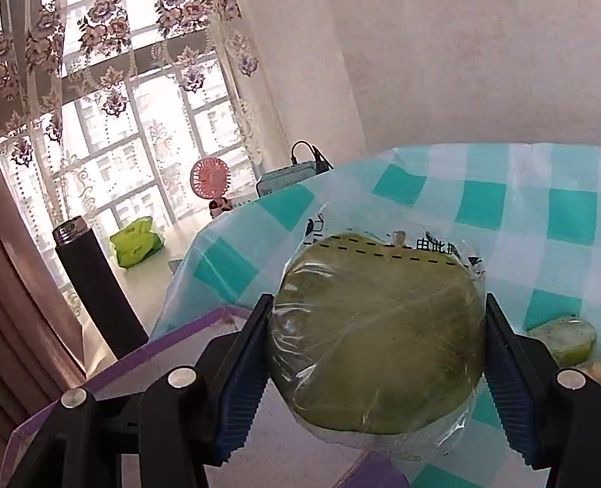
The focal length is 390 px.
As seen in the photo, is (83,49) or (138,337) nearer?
(138,337)

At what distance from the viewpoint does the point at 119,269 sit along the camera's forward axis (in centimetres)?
93.6

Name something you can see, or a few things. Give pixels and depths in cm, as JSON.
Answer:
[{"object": "plastic-wrapped green fruit", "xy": [378, 353], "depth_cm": 9.2}, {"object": "green wedge", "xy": [562, 337], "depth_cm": 28.9}]

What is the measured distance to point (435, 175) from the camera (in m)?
0.473

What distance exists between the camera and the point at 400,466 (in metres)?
0.286

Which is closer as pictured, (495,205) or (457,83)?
(495,205)

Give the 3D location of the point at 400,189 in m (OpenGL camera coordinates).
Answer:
(0.128, 0.069, -0.487)

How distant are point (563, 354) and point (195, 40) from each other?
3.624 ft

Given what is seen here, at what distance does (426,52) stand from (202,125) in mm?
798

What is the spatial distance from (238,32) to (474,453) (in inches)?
42.20

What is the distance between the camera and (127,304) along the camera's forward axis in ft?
1.757

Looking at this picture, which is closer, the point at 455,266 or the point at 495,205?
the point at 455,266

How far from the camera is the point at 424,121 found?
35.51 inches

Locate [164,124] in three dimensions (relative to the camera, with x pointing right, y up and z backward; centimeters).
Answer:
(-47.6, 38.6, -122.7)

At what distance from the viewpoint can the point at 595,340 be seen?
10.71 inches

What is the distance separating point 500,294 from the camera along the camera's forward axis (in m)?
0.369

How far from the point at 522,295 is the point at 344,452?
0.241 metres

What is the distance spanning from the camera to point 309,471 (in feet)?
1.021
